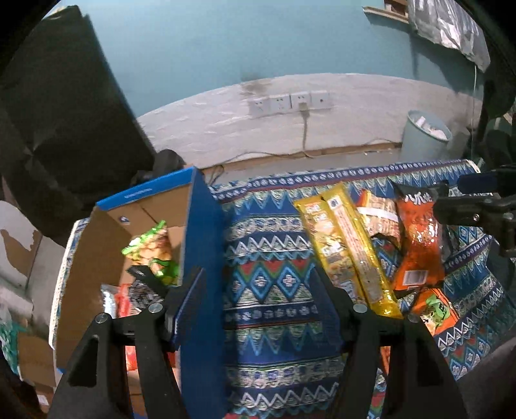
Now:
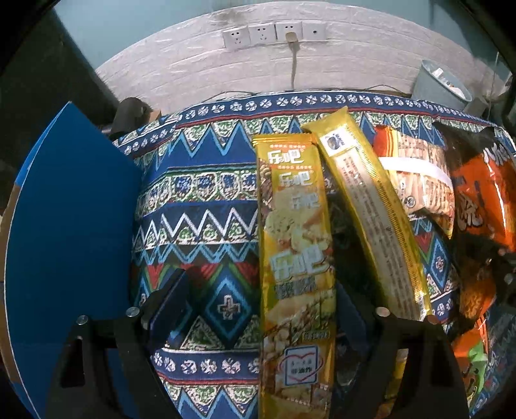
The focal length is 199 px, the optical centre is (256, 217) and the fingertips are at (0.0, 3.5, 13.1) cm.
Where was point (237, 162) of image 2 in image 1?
[286, 213]
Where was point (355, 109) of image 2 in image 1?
[347, 180]
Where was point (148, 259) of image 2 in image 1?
[241, 262]
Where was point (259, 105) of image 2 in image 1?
[295, 181]
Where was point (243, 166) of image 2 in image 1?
[290, 215]
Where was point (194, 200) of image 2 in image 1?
[268, 231]
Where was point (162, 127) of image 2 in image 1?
[235, 188]
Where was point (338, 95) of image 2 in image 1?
[337, 173]
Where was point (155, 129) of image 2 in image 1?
[229, 188]
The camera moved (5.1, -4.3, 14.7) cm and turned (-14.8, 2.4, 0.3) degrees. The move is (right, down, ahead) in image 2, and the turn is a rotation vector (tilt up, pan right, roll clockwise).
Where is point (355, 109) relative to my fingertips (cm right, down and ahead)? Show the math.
Same point in image 1: (347, 180)
Lens distortion: too large to triangulate
Depth ≈ 15.6 cm
Right of the camera ≈ 9.6 cm
Down from the camera ≈ -10.6 cm
From the fingertips = (right, down, depth) - fingertips = (9.6, -10.6, 15.6) - (0.0, 3.5, 13.1) = (9.6, -14.1, 2.5) cm
Between the fingers? no
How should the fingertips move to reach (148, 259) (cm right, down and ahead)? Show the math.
Same point in image 1: (241, 262)
Lens distortion: too large to triangulate
Depth ≈ 13.6 cm
Right of the camera ≈ -8.5 cm
Down from the camera ≈ 3.3 cm
From the fingertips = (right, down, depth) - fingertips = (-8.5, 3.3, 13.6) - (0.0, 3.5, 13.1) = (-8.5, -0.2, 0.5) cm
Between the fingers? no
